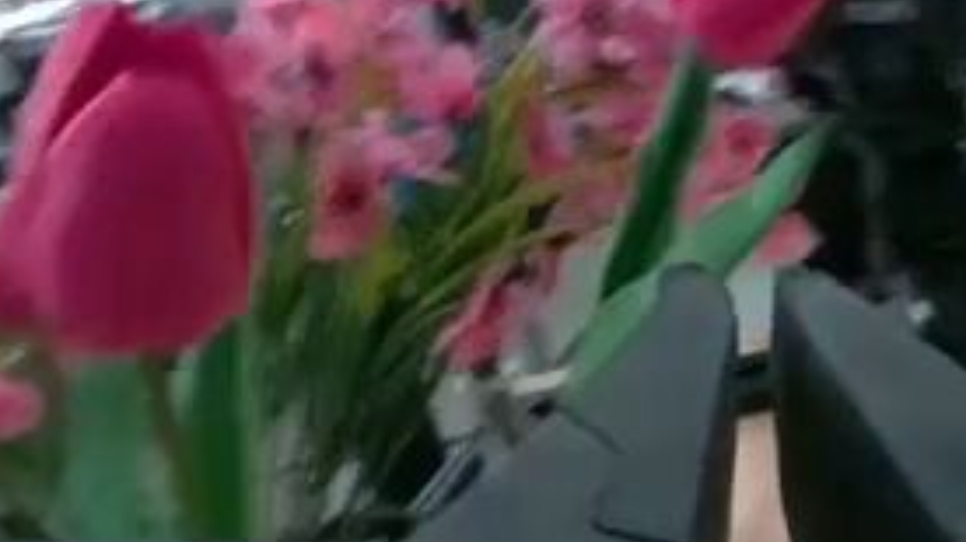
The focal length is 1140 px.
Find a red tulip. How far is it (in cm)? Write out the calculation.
Pixel: (106, 264)
Opposite edges: (79, 352), (193, 29)
Size in the image = √((193 − 79)² + (352 − 29)²) = 343 px
Real size ≈ 4.4 cm
Depth = focal length × real size ÷ size in the image = 1140 × 4.4 ÷ 343 = 14.6 cm
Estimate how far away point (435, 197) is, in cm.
33.1
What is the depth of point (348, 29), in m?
0.320
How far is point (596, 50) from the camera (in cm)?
32.4
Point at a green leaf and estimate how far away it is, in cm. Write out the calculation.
Pixel: (659, 176)
Opposite edges: (628, 283), (702, 61)
Size in the image = √((702 − 628)² + (283 − 61)²) = 234 px
Real size ≈ 4.9 cm
Depth = focal length × real size ÷ size in the image = 1140 × 4.9 ÷ 234 = 23.9 cm
